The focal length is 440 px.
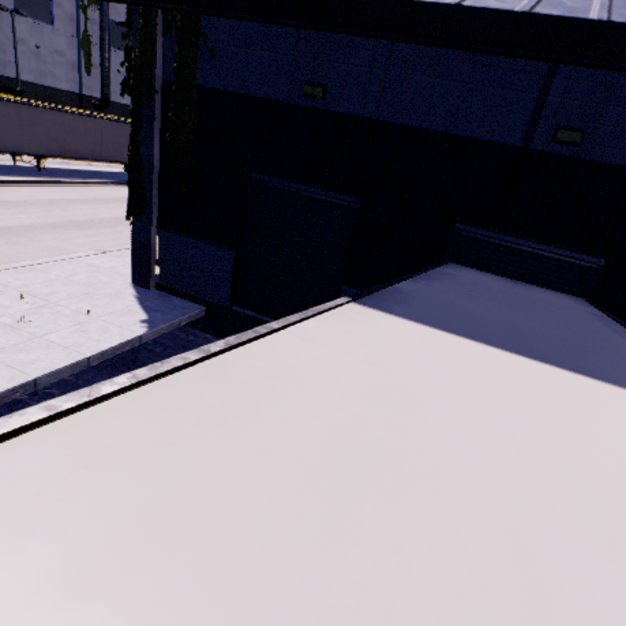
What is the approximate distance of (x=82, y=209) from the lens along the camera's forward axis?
22.1 metres

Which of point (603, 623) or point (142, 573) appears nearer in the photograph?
point (142, 573)

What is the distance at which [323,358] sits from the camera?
1879 millimetres

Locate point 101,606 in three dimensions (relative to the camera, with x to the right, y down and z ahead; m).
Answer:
(-0.32, 0.44, 0.62)

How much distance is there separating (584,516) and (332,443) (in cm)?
72

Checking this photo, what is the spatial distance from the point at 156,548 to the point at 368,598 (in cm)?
39

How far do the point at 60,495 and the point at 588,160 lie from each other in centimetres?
947

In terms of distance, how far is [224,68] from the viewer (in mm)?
10460

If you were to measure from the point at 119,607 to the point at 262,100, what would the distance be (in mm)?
10899

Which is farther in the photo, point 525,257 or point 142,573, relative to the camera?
point 525,257

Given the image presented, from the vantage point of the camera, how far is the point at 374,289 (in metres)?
3.70

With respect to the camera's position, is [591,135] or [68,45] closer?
[591,135]

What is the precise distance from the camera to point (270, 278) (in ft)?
37.6

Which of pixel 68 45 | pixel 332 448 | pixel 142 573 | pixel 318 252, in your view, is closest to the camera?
pixel 142 573

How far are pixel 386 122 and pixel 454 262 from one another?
10.4ft

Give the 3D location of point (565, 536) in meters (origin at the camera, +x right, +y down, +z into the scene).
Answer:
(0.63, 0.56, 1.01)

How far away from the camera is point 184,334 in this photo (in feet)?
42.3

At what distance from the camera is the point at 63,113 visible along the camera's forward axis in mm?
28400

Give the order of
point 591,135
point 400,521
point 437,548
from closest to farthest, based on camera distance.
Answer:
point 437,548 → point 400,521 → point 591,135

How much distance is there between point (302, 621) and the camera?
0.65 metres

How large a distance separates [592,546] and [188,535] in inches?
37.8

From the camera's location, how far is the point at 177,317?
1125cm

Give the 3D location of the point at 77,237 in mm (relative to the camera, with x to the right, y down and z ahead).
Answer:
(-8912, -2703, 17263)
